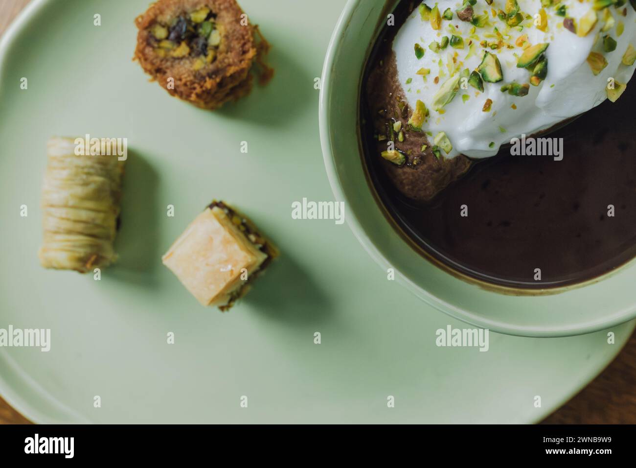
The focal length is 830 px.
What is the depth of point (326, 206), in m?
0.281
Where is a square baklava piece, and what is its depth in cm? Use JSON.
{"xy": [219, 256], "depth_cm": 27.1}
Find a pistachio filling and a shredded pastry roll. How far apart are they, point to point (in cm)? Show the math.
Pistachio filling: at (188, 37), depth ≈ 27.1 cm
Shredded pastry roll: at (79, 207), depth ≈ 28.1 cm
Gap in the image plane ≈ 6.7 cm
Depth gap = 28.1 - 27.1 = 1.0 cm
Distance = √(gap in the image plane² + depth gap²) = √(6.7² + 1.0²) = 6.8 cm
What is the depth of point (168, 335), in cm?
28.8
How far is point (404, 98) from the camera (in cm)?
25.0
